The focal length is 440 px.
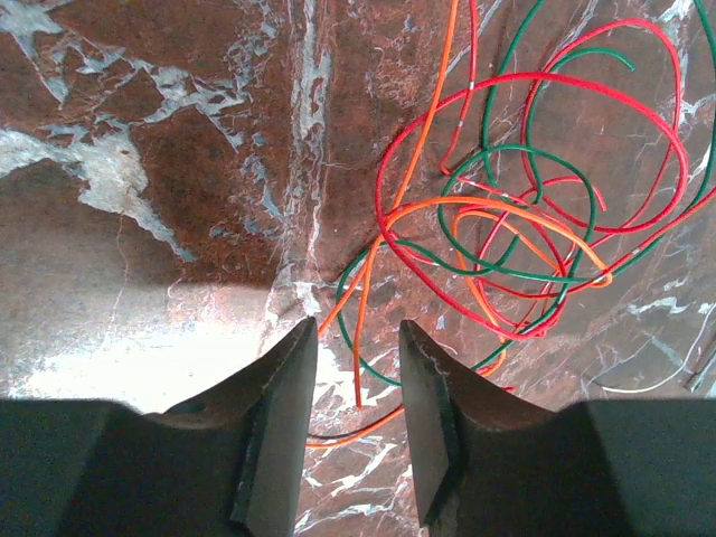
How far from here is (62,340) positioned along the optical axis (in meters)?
0.12

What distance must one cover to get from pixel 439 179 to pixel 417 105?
0.101 feet

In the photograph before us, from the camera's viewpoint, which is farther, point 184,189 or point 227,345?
point 227,345

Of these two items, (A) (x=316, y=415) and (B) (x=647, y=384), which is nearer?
(A) (x=316, y=415)

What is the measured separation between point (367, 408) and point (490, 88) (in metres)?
0.15

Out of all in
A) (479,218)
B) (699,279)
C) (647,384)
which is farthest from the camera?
(647,384)

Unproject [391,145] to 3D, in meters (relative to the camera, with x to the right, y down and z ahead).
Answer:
(0.011, -0.043, 0.151)

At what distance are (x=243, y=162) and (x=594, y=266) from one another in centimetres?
22.5

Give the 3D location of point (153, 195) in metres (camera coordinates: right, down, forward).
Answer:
(-0.056, -0.021, 0.120)

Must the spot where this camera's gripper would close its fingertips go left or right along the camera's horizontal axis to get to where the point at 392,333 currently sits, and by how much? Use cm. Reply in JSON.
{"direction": "right", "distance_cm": 2.1}

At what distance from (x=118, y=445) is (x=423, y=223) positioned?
151mm

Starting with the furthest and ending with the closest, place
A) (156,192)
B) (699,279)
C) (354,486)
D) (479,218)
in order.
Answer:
(699,279)
(354,486)
(479,218)
(156,192)

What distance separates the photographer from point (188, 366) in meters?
0.15

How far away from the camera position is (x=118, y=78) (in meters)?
0.10

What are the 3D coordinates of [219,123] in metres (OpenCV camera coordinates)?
(-0.038, -0.040, 0.120)

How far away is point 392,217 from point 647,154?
0.590 ft

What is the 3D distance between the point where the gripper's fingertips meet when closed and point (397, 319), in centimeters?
5.1

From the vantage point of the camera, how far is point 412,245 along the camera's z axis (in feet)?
0.53

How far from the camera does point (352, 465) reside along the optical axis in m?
0.23

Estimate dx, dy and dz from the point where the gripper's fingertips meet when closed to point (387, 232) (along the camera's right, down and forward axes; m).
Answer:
(0.016, -0.031, -0.004)

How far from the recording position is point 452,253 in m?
0.19

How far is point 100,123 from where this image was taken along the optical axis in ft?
0.35

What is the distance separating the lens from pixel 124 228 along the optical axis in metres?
0.12

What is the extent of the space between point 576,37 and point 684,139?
0.423 feet

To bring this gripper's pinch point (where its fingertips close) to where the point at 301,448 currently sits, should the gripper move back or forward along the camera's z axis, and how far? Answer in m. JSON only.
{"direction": "back", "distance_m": 0.040}

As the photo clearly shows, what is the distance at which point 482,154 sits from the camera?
17.2cm
